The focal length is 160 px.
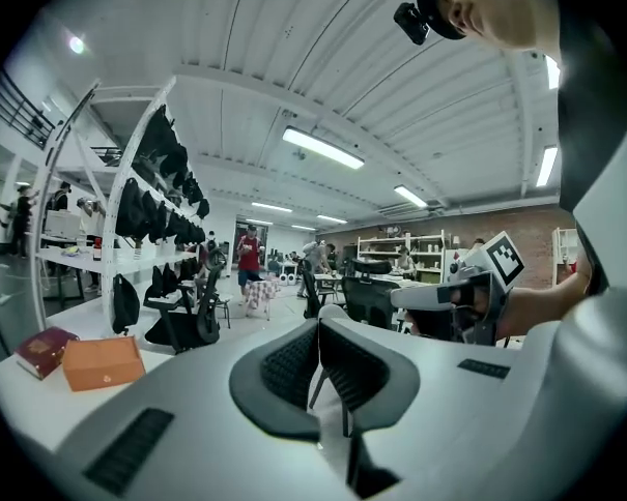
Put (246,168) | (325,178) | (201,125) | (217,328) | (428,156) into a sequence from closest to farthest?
(217,328), (201,125), (428,156), (246,168), (325,178)

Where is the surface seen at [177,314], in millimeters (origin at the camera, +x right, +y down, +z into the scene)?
(-1268, 609, 1149)

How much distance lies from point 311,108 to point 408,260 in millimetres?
3478

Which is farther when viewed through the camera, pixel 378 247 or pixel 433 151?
pixel 378 247

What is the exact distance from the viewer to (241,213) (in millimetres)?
5040

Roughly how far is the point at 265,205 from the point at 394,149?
3.574 m

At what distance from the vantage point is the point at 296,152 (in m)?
1.950

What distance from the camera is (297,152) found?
194.9cm

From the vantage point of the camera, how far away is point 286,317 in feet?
8.824

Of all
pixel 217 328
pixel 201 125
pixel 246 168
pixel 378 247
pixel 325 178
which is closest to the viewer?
pixel 217 328

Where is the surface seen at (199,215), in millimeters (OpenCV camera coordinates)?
(-1595, -474, 1882)

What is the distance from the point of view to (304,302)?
3638 mm

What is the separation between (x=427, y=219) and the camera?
3799 mm

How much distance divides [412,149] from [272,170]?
8.853 feet

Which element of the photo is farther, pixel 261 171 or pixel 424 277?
pixel 424 277

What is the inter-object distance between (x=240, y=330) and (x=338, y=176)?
3.335 metres

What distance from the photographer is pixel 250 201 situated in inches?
181.51

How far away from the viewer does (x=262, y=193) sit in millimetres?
4317

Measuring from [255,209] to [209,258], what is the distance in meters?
4.410

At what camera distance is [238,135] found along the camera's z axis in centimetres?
196.5

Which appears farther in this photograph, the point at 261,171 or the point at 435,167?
the point at 261,171

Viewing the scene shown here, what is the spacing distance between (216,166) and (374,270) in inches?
130.22

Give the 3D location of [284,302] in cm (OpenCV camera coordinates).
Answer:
(-66.4, 120.5, 348.0)
